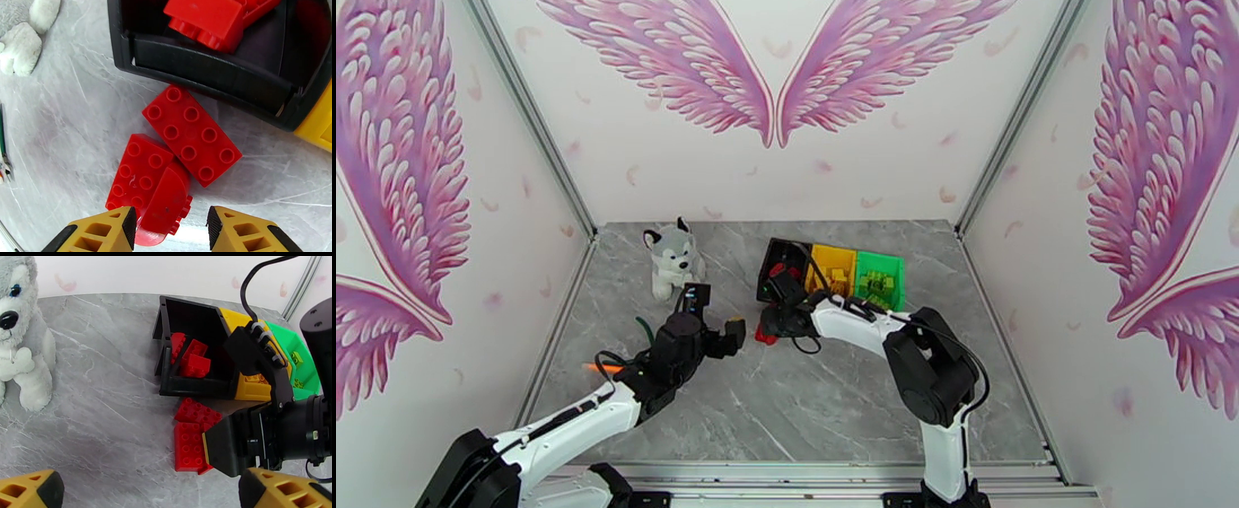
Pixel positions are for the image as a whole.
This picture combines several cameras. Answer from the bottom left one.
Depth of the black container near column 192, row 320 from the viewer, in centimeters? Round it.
About 39 cm
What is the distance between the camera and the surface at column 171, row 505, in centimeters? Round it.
About 22 cm
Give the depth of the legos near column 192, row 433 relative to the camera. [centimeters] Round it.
About 27 cm
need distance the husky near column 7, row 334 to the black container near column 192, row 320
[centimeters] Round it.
About 33 cm
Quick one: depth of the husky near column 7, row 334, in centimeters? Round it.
About 15 cm
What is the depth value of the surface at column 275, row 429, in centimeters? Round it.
About 16 cm
